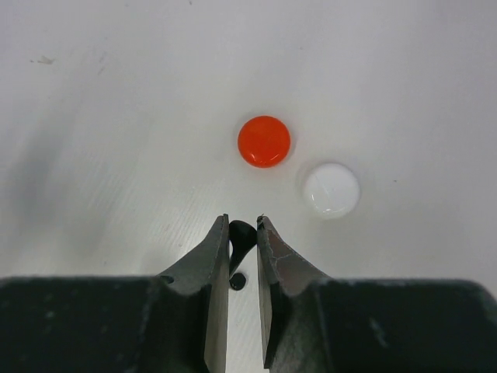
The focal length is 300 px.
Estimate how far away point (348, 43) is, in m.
0.30
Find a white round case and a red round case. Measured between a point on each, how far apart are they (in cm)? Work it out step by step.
White round case: at (331, 190), depth: about 26.4 cm
Red round case: at (264, 141), depth: about 27.7 cm
Gap across the image: about 7.3 cm
Depth gap = 27.7 - 26.4 = 1.3 cm
Distance = sqrt(gap across the image^2 + depth gap^2) = sqrt(7.3^2 + 1.3^2) = 7.4 cm
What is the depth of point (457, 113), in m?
0.28
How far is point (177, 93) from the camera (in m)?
0.31
